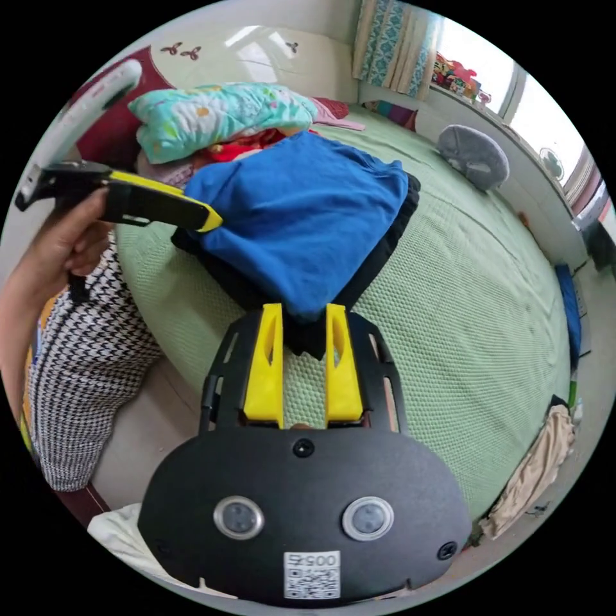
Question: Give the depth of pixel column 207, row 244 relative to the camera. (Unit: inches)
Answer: Approximately 6.6 in.

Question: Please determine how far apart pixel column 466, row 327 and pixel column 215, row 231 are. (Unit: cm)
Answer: They're about 37.3 cm apart.

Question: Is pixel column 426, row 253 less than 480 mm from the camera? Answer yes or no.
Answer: yes

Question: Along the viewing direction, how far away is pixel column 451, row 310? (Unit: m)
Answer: That's 0.226 m.

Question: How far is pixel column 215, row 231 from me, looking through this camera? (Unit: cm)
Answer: It's about 16.6 cm away.

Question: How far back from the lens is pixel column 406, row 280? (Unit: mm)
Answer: Estimated at 235 mm.

